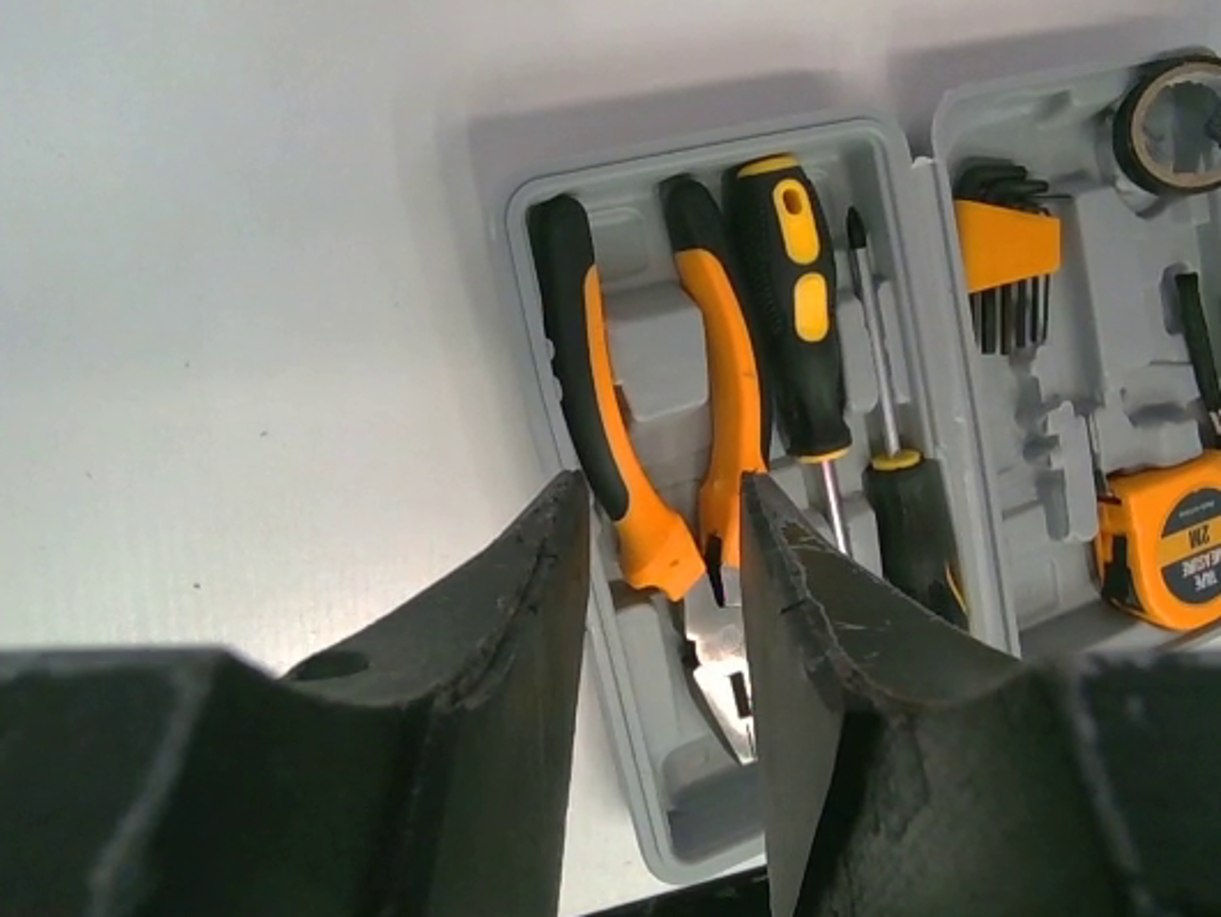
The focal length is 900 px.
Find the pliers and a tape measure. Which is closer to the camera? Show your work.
Pliers: at (676, 563), depth ≈ 23.6 cm
Tape measure: at (1178, 528), depth ≈ 29.9 cm
Depths: 23.6 < 29.9
Answer: pliers
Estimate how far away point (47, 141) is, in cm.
19.9
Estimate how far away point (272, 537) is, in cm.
22.3
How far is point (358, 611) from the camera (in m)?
0.23
